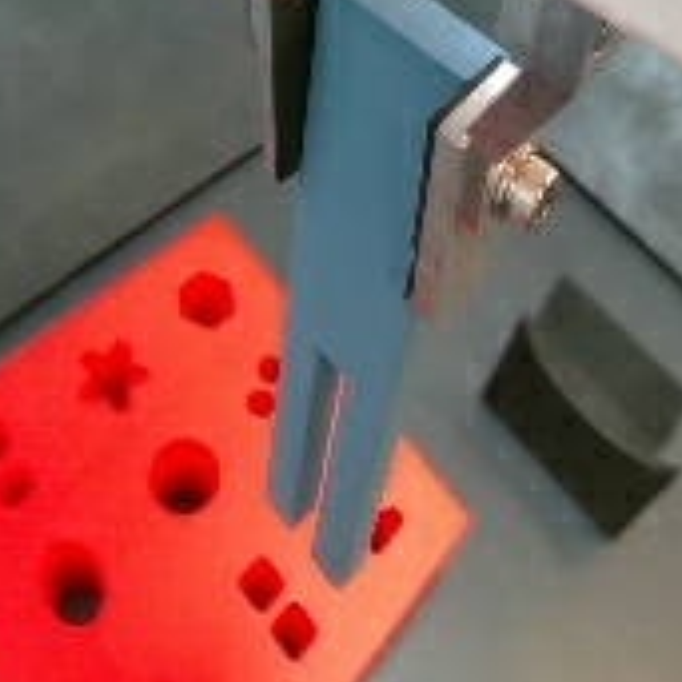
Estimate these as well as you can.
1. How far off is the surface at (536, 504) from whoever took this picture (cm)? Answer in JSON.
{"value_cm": 43.4}
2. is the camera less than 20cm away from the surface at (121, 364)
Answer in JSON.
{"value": false}
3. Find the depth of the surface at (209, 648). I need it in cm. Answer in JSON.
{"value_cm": 30.1}
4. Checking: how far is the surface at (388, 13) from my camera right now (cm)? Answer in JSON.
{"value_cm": 12.0}
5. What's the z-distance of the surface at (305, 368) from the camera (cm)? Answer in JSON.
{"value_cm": 17.8}
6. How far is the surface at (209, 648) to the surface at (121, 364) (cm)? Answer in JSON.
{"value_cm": 14.4}
